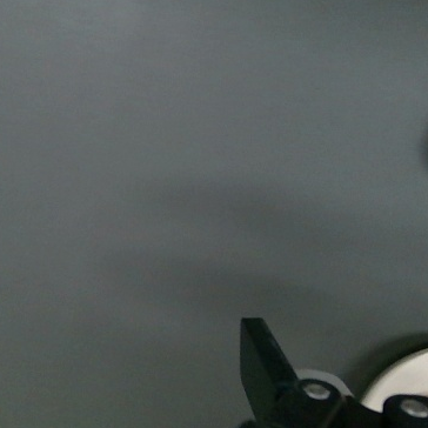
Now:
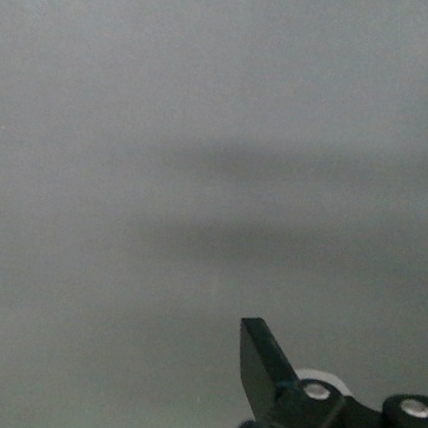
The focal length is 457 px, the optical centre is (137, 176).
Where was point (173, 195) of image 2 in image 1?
[33, 211]
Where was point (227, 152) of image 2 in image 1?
[94, 174]
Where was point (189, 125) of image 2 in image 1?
[57, 138]
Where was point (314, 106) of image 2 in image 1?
[189, 139]
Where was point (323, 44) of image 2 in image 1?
[204, 75]
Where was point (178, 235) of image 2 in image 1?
[34, 255]
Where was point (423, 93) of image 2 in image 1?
[304, 144]
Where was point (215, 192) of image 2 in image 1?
[78, 215]
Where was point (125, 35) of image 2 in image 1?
[0, 33]
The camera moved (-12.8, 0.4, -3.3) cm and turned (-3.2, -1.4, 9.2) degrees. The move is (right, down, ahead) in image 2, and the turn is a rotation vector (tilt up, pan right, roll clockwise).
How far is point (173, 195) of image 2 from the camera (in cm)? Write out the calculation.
Match in image 1: (33, 211)
Lens distortion: small
Corrected for the turn = (33, 211) rotated by (3.2, 1.4, -9.2) degrees = (50, 201)
Shift in x = 50 - 173 = -123 px
Pixels from centre = 50 - 137 = -87 px
Depth = (focal length * move right - pixels from centre * move ahead) / shift = (457 * (-12.8) - (-87) * (-3.3)) / (-123) = (-5849.6 - 287.1) / (-123) = -6136.7 / (-123) = 49.9 cm
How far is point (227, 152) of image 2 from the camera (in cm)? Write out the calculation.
Match in image 1: (94, 174)
Lens distortion: small
Corrected for the turn = (94, 174) rotated by (3.2, 1.4, -9.2) degrees = (103, 155)
Shift in x = 103 - 227 = -124 px
Pixels from centre = 103 - 137 = -34 px
Depth = (focal length * move right - pixels from centre * move ahead) / shift = (457 * (-12.8) - (-34) * (-3.3)) / (-124) = (-5849.6 - 112.2) / (-124) = -5961.8 / (-124) = 48.1 cm
